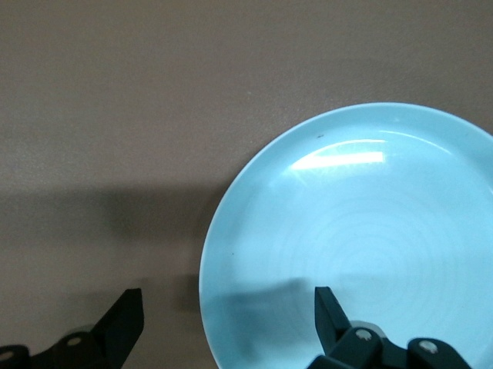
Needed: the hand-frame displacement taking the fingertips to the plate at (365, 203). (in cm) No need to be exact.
right: 7 centimetres, up: 5 centimetres, forward: 0 centimetres
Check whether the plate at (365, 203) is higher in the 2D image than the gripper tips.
yes
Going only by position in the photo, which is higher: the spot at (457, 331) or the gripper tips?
the gripper tips
